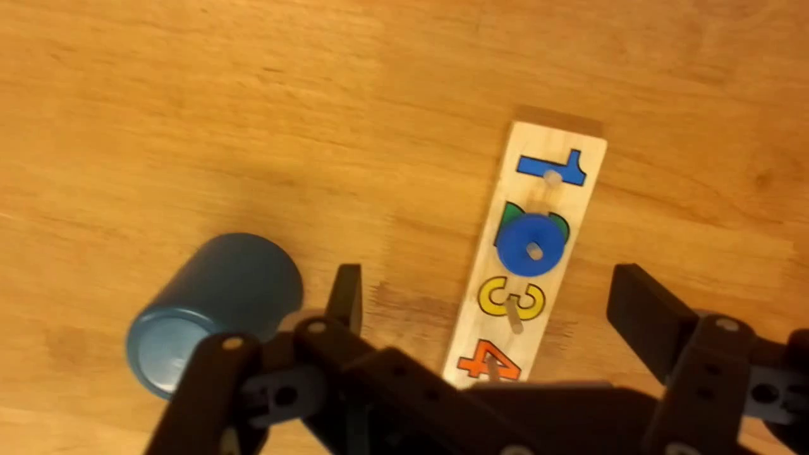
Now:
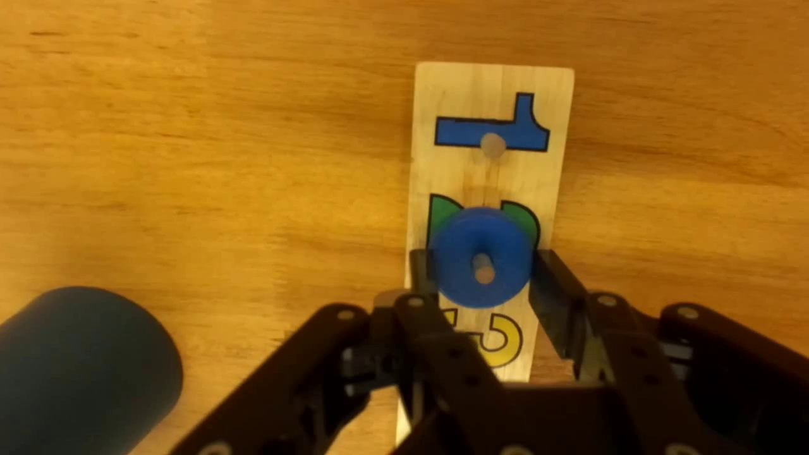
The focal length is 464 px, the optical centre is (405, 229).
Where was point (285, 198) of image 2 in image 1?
[401, 192]
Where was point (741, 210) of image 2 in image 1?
[688, 238]
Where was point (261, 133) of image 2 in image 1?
[395, 149]
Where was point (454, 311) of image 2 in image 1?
[504, 278]
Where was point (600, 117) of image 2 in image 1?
[609, 169]
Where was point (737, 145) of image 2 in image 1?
[690, 197]
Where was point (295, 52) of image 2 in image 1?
[427, 103]
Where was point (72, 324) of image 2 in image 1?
[255, 256]
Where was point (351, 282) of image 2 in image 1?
[433, 254]
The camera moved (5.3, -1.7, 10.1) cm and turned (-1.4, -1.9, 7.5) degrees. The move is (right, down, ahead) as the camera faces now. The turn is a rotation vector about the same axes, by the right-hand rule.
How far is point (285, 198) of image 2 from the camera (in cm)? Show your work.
Same point in image 1: (401, 192)
Lens distortion: small
Without the rotation = (401, 192) rotated by (1.4, 1.9, -7.5) degrees = (411, 180)
Disparity in x = 411 - 285 = 126 px
Pixels from centre = 411 - 405 = 6 px
Depth = (focal length * move right - pixels from centre * move ahead) / disparity = (464 * 5.3 - 6 * 10.1) / 126 = (2459.2 - 60.6) / 126 = 2398.6 / 126 = 19.0 cm
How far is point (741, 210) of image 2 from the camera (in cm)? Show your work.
Same point in image 1: (688, 238)
Lens distortion: small
Without the rotation = (688, 238) rotated by (1.4, 1.9, -7.5) degrees = (708, 188)
Disparity in x = 708 - 741 = -33 px
Pixels from centre = 708 - 405 = 303 px
Depth = (focal length * move right - pixels from centre * move ahead) / disparity = (464 * 5.3 - 303 * 10.1) / (-33) = (2459.2 - 3060.3) / (-33) = -601.1 / (-33) = 18.2 cm
